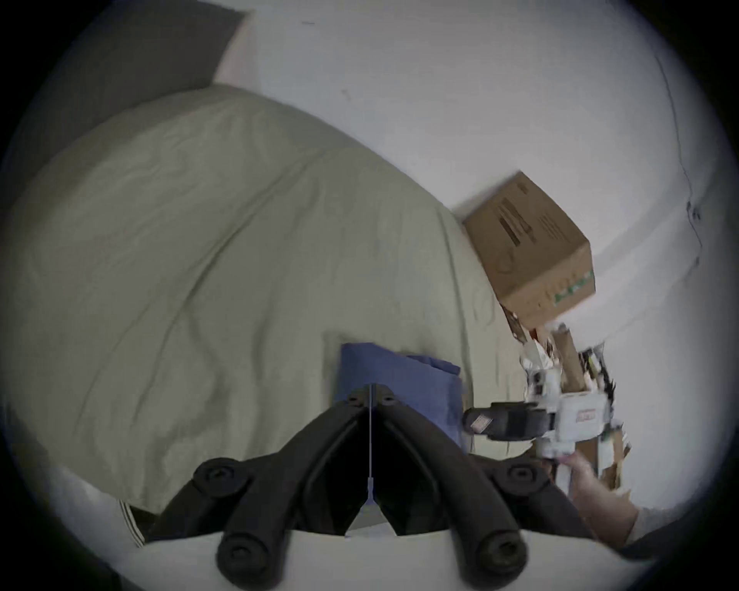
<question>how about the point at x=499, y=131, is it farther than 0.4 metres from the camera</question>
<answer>Yep</answer>
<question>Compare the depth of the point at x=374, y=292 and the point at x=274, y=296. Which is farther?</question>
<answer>point at x=374, y=292</answer>
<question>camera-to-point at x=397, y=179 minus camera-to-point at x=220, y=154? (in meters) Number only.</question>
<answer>0.530</answer>
